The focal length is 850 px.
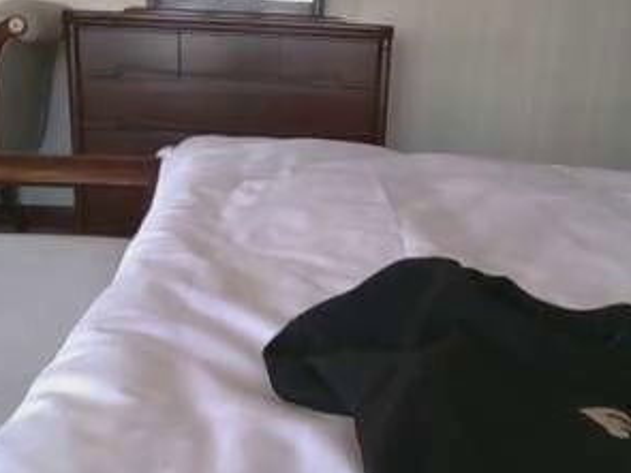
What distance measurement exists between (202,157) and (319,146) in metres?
0.223

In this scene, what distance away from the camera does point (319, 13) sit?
11.484ft

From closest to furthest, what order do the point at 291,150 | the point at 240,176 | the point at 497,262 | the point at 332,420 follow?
the point at 332,420
the point at 497,262
the point at 240,176
the point at 291,150

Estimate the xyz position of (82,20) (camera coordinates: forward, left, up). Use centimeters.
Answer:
(304.1, 80.5, 73.7)

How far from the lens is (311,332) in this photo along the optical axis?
0.574 m

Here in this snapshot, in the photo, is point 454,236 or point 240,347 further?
point 454,236

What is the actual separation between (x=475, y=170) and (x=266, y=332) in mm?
863

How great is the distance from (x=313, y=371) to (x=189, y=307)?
0.632 feet

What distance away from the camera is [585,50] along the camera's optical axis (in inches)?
142.22

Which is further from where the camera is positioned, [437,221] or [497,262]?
[437,221]

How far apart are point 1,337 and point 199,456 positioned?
0.743 metres

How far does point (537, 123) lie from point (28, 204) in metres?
2.176

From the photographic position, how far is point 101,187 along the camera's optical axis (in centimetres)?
168.0

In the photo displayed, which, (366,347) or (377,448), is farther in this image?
(366,347)

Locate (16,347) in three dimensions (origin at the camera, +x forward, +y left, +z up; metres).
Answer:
(1.060, 0.378, -0.141)

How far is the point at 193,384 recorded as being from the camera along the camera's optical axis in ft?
1.750

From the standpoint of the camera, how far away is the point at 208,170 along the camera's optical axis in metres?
1.364

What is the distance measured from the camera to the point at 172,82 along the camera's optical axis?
3099mm

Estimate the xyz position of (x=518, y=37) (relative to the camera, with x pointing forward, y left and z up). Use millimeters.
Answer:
(3592, -840, 812)

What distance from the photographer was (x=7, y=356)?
1.026m

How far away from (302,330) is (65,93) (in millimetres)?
3043

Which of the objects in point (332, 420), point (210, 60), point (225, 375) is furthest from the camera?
point (210, 60)

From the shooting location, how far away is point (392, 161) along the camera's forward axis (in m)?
1.474
